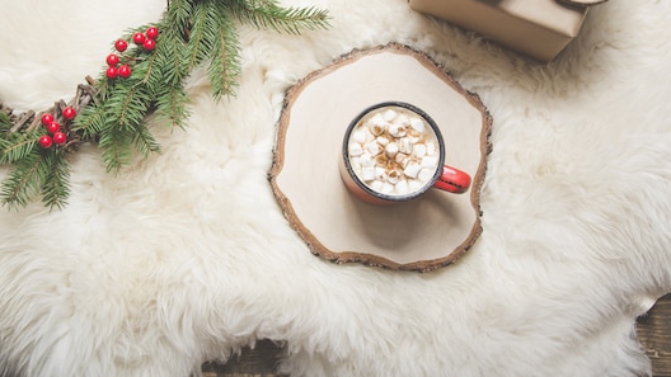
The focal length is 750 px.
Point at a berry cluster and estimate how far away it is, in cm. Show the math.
Position in the image: (122, 47)
Edge pixels: (106, 75), (156, 28)
Span in pixels = sqrt((156 - 106)^2 + (75 - 28)^2) = 69 px
True span: about 6.5 cm
Depth = focal length * true span / span in pixels = 750 * 6.5 / 69 = 70.7 cm
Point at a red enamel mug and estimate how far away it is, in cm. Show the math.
Position in the image: (395, 155)
Edge pixels: (342, 140), (470, 178)
Span in pixels = sqrt((470 - 342)^2 + (178 - 140)^2) = 134 px
True span: about 12.0 cm
Depth = focal length * true span / span in pixels = 750 * 12.0 / 134 = 67.2 cm
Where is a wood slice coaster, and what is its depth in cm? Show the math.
Position in the image: (319, 161)
Edge pixels: (339, 60), (421, 271)
Span in pixels = sqrt((421 - 339)^2 + (271 - 60)^2) = 226 px
True span: about 21.7 cm
Depth = focal length * true span / span in pixels = 750 * 21.7 / 226 = 72.0 cm
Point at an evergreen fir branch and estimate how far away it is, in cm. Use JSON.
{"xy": [216, 45], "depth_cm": 71.9}
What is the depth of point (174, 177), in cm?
72.5
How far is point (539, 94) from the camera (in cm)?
74.7
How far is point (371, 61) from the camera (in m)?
0.736
